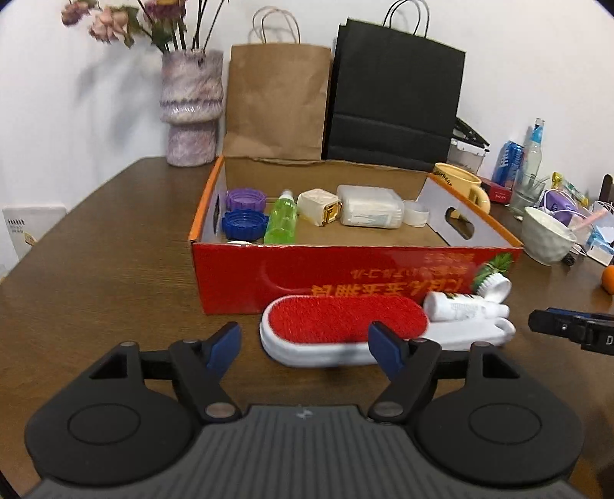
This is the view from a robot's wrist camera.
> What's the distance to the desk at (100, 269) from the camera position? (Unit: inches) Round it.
10 in
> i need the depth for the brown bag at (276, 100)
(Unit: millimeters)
501 mm
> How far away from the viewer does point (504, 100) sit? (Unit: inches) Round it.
21 in
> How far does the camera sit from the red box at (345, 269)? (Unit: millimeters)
213 mm
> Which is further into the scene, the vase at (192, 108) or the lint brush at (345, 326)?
the vase
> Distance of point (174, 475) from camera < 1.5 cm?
no
